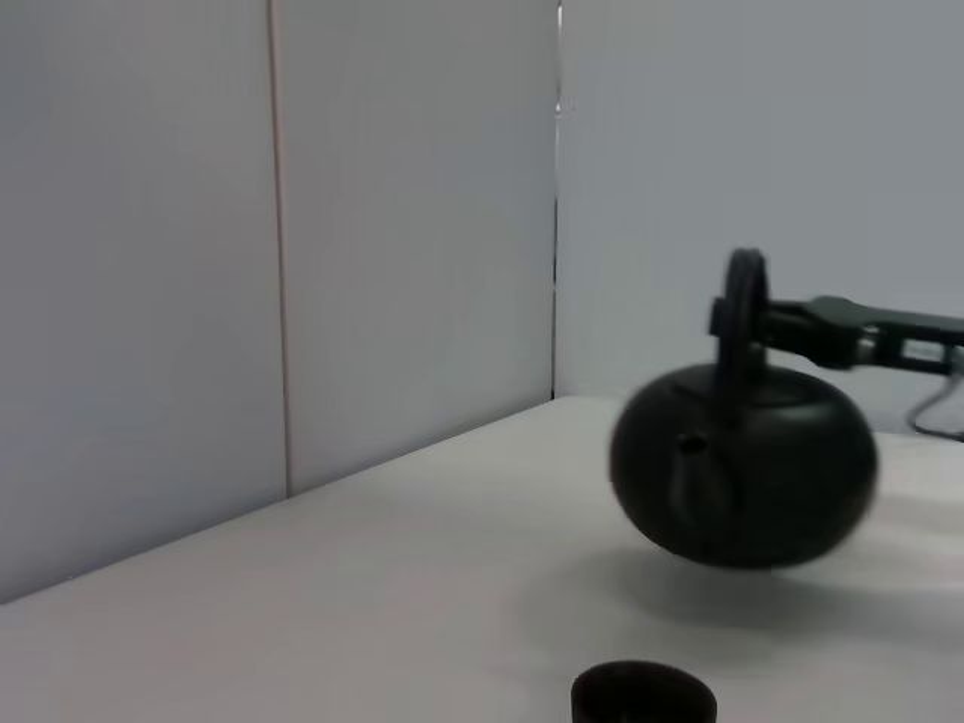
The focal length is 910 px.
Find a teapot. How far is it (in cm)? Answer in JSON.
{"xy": [744, 466], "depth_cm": 40.0}
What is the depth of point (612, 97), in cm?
90.7
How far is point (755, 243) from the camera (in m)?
0.859
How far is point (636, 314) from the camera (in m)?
0.932
